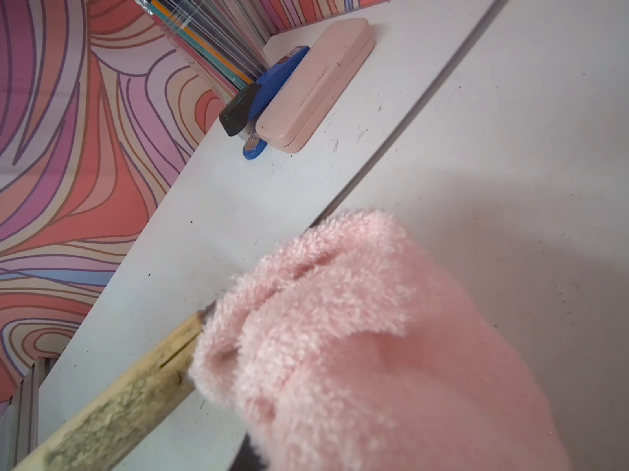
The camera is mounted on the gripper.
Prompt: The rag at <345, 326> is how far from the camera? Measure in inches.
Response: 2.4in.

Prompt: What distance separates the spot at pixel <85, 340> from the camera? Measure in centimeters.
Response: 39.0cm.

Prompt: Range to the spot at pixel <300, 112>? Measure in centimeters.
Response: 29.4cm.

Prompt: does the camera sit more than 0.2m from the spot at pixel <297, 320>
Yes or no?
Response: No.

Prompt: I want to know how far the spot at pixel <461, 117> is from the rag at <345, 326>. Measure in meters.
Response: 0.220m.

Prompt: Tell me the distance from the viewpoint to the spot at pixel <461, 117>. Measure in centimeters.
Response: 21.7cm.

